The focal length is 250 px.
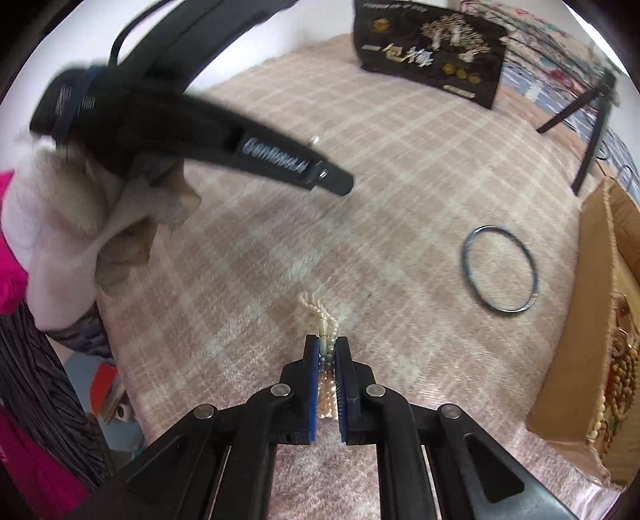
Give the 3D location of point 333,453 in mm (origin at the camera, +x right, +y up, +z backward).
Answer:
(7, -99, -114)

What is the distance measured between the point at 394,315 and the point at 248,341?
91 millimetres

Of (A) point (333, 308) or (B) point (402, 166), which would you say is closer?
(A) point (333, 308)

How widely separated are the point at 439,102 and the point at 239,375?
0.374m

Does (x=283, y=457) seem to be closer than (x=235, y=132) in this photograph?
No

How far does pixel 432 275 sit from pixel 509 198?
12.2 cm

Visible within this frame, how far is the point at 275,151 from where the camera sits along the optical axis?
0.074 m

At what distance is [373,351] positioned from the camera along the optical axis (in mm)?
135

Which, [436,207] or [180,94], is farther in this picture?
[436,207]

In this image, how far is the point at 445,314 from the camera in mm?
138

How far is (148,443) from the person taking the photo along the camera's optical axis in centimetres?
11.9

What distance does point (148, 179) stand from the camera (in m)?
0.076

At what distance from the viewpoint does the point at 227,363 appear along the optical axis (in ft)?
0.468

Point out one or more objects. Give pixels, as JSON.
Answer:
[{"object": "cardboard box", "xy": [592, 320]}]

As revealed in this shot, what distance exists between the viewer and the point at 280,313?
0.499 feet

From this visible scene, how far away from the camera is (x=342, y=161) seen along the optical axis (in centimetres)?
19.9

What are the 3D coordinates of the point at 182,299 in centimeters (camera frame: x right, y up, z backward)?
(-10.6, -1.6, -16.5)

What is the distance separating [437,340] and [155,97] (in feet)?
0.549
